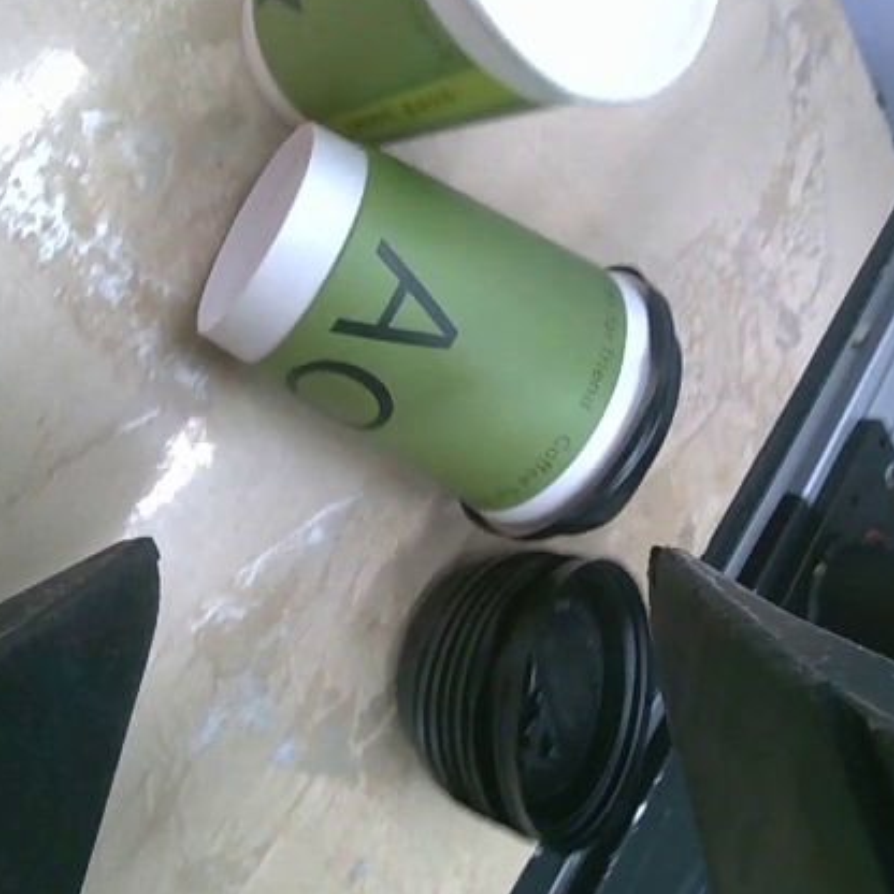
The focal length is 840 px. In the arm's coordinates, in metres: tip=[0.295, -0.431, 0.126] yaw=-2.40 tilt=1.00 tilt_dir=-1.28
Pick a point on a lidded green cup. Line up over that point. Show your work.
Lidded green cup: pixel (433, 342)
Where the gripper would land: (193, 511)
Error right in the image ≈ 0.036 m
Error up in the image ≈ 0.045 m
Image right, in the arm's axes = (cos(yaw), sin(yaw)) = (cos(-2.40), sin(-2.40)) = (-0.737, -0.675)
Image up, in the arm's axes = (-sin(yaw), cos(yaw)) = (0.675, -0.737)
Move = error right · image right + error up · image up = 0.036 · (-0.737, -0.675) + 0.045 · (0.675, -0.737) = (0.004, -0.057) m
New position = tip + move = (0.295, -0.431) + (0.004, -0.057) = (0.299, -0.488) m
Distance to move = √(0.004² + (-0.057)²) = 0.057 m
Lined up to begin with (within 0.02 m)? 0.057 ≥ 0.02, so no
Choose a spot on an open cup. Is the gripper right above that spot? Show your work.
Open cup: pixel (476, 7)
Where the gripper would land: (193, 511)
Error right in the image ≈ 0.015 m
Error up in the image ≈ 0.103 m
Image right, in the arm's axes = (cos(yaw), sin(yaw)) = (cos(-2.40), sin(-2.40)) = (-0.737, -0.675)
Image up, in the arm's axes = (-sin(yaw), cos(yaw)) = (0.675, -0.737)
Move = error right · image right + error up · image up = 0.015 · (-0.737, -0.675) + 0.103 · (0.675, -0.737) = (0.058, -0.086) m
New position = tip + move = (0.295, -0.431) + (0.058, -0.086) = (0.353, -0.517) m
Distance to move = √(0.058² + (-0.086)²) = 0.104 m
Lined up (within 0.02 m)? 0.104 ≥ 0.02, so no
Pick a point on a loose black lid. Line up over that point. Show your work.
Loose black lid: pixel (529, 697)
Where the gripper would land: (193, 511)
Error right in the image ≈ 0.095 m
Error up in the image ≈ -0.060 m
Image right, in the arm's axes = (cos(yaw), sin(yaw)) = (cos(-2.40), sin(-2.40)) = (-0.737, -0.675)
Image up, in the arm's axes = (-sin(yaw), cos(yaw)) = (0.675, -0.737)
Move = error right · image right + error up · image up = 0.095 · (-0.737, -0.675) + (-0.060) · (0.675, -0.737) = (-0.111, -0.020) m
New position = tip + move = (0.295, -0.431) + (-0.111, -0.020) = (0.184, -0.451) m
Distance to move = √((-0.111)² + (-0.020)²) = 0.113 m
Lined up to begin with (within 0.02 m)? 0.113 ≥ 0.02, so no
